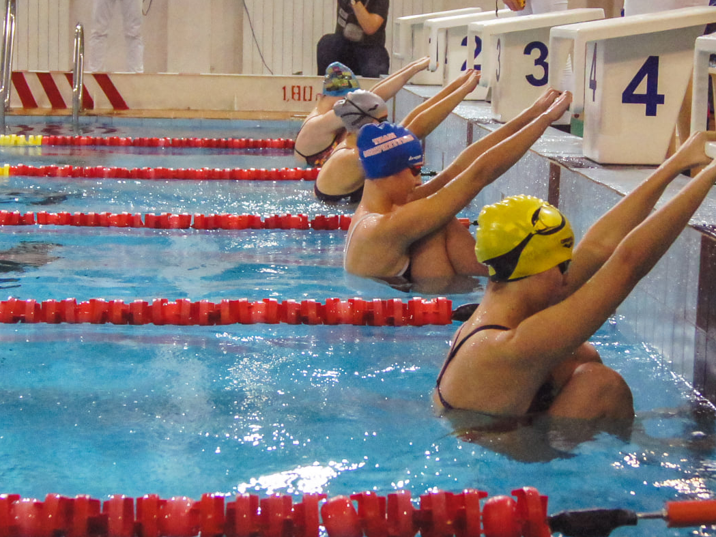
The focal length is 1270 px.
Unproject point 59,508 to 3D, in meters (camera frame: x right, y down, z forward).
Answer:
(-0.58, 0.47, 2.48)

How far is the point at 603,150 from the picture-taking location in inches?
188

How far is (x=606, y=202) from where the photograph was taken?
13.7ft

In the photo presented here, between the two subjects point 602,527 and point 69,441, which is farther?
point 69,441

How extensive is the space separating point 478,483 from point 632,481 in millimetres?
340

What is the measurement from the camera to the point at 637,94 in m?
4.75

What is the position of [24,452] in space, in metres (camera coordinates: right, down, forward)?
(-0.78, 0.43, 2.99)

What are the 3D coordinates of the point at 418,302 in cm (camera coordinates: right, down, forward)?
(20, 11, 425)

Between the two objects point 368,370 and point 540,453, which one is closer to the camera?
point 540,453

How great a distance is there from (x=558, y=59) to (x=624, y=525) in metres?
2.95

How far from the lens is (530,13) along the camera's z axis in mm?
6584

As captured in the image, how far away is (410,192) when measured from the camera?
14.5 feet

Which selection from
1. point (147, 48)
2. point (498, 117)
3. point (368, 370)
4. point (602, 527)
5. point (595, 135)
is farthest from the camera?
point (147, 48)

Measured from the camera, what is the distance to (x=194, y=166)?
27.0ft

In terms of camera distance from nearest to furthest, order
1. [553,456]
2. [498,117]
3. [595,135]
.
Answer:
[553,456] < [595,135] < [498,117]

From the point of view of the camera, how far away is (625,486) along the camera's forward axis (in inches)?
110

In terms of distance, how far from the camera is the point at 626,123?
4.76 meters

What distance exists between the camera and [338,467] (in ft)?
9.63

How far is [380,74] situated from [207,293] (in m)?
5.99

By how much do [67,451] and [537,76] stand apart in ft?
12.7

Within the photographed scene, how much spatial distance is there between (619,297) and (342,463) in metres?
0.74

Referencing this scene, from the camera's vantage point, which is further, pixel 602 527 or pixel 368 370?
pixel 368 370

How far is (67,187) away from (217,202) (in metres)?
1.02
